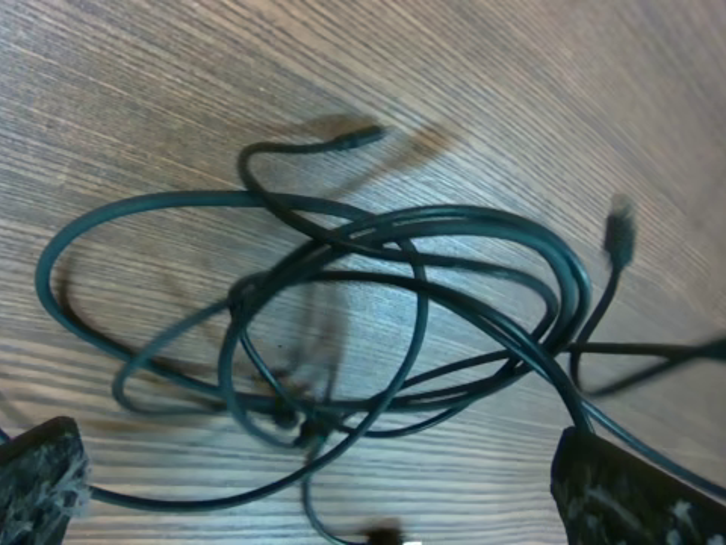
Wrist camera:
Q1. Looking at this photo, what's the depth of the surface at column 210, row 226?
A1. about 6.9 inches

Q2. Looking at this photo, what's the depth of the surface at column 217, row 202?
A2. about 6.9 inches

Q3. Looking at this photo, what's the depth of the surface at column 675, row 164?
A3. about 12.7 inches

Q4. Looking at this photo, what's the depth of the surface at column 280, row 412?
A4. about 8.8 inches

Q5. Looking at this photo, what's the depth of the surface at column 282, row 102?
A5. about 6.9 inches

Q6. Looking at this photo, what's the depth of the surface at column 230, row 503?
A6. about 8.2 inches

